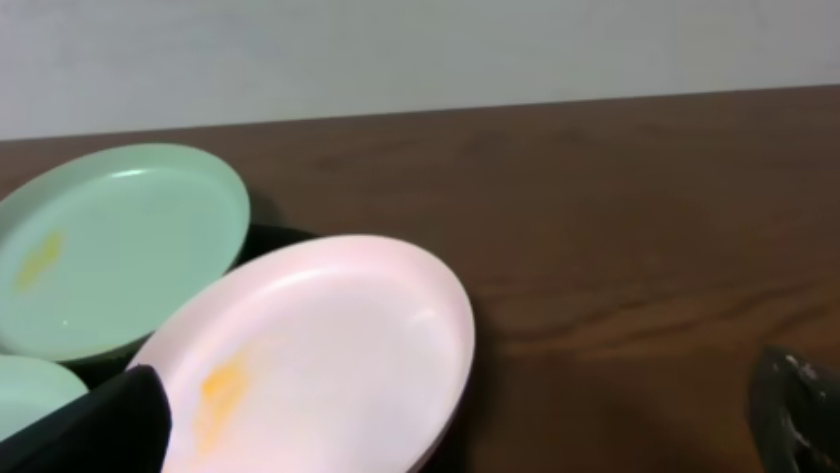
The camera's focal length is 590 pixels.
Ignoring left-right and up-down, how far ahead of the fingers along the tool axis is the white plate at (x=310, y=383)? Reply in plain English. Counting only the direction the gripper points, the white plate at (x=310, y=383) is ahead of the jaw tips by 16.1 centimeters.
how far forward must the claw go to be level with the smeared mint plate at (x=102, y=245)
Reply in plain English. In the gripper's forward direction, the gap from the tips to the smeared mint plate at (x=102, y=245) measures 27.3 centimeters.
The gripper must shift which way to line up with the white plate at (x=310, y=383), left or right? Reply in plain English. The side of the gripper that the white plate at (x=310, y=383) is on is the left.
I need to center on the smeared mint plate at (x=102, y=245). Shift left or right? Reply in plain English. With respect to the fingers, the smeared mint plate at (x=102, y=245) is located on the left.
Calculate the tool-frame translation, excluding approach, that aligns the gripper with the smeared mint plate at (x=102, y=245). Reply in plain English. In the tool frame, pointing the fingers straight at the smeared mint plate at (x=102, y=245) calls for a shift of 23.2 centimeters left and 12.9 centimeters down.
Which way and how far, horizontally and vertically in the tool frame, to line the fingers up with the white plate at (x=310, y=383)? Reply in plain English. In the gripper's own frame, pointing the fingers straight at the white plate at (x=310, y=383) calls for a shift of 6.8 centimeters left and 14.4 centimeters down.
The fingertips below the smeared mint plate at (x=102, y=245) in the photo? Yes.
